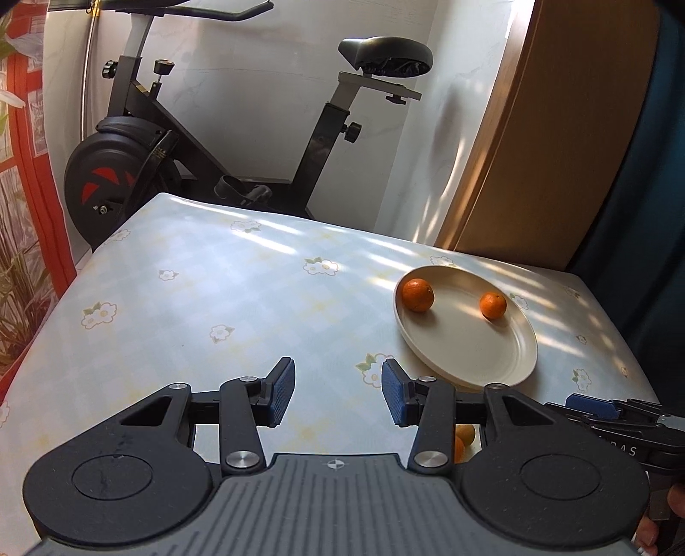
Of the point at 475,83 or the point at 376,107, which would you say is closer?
the point at 475,83

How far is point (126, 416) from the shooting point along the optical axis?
0.069 meters

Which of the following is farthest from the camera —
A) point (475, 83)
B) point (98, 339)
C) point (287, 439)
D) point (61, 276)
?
point (61, 276)

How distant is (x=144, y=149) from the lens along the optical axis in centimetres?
68.8

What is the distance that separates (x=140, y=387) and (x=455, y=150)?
0.666 m

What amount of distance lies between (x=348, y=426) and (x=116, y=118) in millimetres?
918

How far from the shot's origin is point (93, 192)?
0.748m

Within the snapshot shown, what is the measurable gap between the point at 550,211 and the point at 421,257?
29.8 centimetres

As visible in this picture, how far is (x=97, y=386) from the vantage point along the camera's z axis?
223mm

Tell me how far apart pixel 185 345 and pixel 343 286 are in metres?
0.199

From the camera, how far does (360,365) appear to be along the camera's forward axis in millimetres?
311

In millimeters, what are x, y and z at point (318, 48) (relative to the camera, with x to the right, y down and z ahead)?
(-57, -749, 791)

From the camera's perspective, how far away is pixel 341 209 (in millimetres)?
1166

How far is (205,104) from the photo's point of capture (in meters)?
0.886

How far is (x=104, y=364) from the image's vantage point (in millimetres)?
242

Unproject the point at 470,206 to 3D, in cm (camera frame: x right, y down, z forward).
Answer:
(23.6, -14.5, 51.5)

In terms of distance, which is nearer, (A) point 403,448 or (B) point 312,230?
(A) point 403,448

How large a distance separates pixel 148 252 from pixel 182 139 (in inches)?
19.68

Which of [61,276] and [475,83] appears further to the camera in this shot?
[61,276]

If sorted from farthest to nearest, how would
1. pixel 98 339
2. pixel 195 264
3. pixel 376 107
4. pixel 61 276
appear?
pixel 376 107, pixel 61 276, pixel 195 264, pixel 98 339

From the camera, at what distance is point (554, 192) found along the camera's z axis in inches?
18.79

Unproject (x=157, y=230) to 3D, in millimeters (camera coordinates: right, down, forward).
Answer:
(-262, -85, 411)

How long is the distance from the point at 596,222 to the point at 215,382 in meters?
0.755
